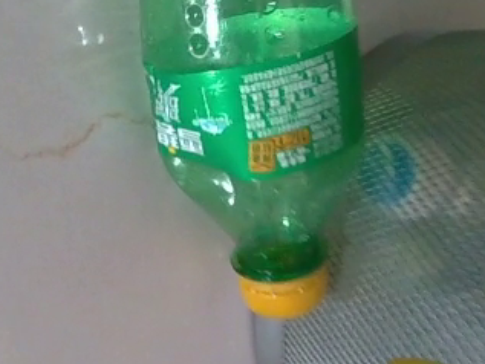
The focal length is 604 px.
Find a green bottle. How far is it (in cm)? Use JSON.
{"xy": [250, 31], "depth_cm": 14.6}
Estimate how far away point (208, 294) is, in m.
0.229
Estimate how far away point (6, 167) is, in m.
0.169
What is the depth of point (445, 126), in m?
0.200
